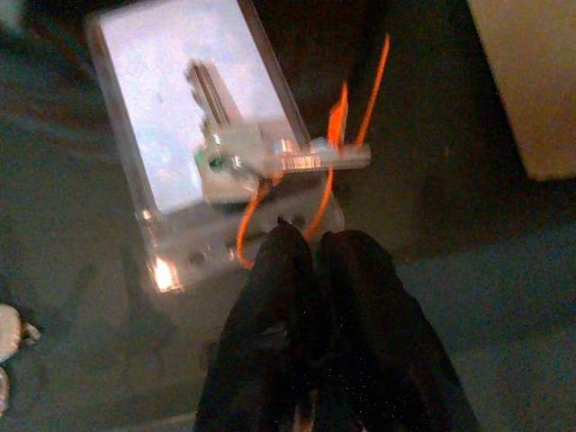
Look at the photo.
Operator: From where this photo was taken, how far away is the point at (320, 303)?
A) 61 mm B) 217 mm C) 93 mm D) 142 mm
Robot: C)
Operator: Tell me how far into the scene the point at (344, 262) sits, measured from the camera.
A) 159 mm B) 39 mm C) 79 mm
Robot: C)
Operator: depth from camera for the point at (260, 72)
A) 29 mm B) 76 mm C) 124 mm D) 47 mm
Robot: C)
Operator: I'd like the distance from the camera to the point at (211, 102).
A) 120 mm B) 59 mm C) 28 mm D) 248 mm
Robot: A)
Operator: In this image, is the point at (207, 244) over 73 mm away from the camera?
A) Yes B) No
Robot: A)
Operator: Depth to the point at (458, 282), please.
A) 50 mm B) 109 mm C) 11 mm D) 23 mm
Robot: B)
Operator: depth of the point at (148, 49)
A) 127 mm B) 585 mm C) 1254 mm D) 273 mm
Robot: A)
Operator: How much distance lies between the point at (344, 262) and the point at (260, 72), point to point?
A) 187 mm B) 77 mm C) 120 mm D) 49 mm
Robot: B)
